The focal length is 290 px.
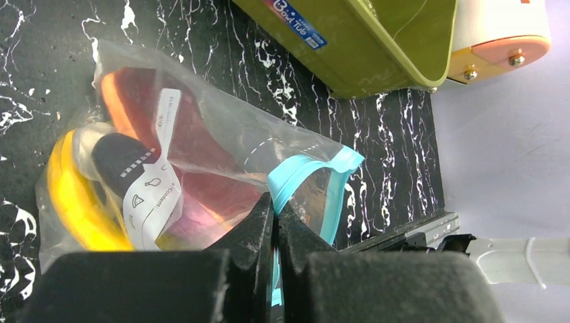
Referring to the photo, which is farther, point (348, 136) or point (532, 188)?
point (532, 188)

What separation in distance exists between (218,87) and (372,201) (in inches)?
14.21

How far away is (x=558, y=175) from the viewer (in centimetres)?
60.8

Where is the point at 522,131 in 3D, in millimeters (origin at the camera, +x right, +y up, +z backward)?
(546, 74, -645)

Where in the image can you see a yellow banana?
(70,195)

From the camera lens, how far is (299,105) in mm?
465

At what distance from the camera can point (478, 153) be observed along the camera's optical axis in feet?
2.35

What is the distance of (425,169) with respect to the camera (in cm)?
70.8

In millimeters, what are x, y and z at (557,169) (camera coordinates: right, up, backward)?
(588, -12, -608)

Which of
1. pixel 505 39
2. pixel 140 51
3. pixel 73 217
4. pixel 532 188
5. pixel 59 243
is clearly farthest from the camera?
pixel 532 188

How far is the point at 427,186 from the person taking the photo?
70.7 cm

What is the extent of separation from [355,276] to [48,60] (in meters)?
0.35

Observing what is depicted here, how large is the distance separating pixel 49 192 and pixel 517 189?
2.811 feet

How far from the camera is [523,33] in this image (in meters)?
0.45

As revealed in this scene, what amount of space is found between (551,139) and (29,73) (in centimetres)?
87.9

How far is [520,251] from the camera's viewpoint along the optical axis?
41.9cm

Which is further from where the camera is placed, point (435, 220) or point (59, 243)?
point (435, 220)

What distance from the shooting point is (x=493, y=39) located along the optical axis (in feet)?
1.51
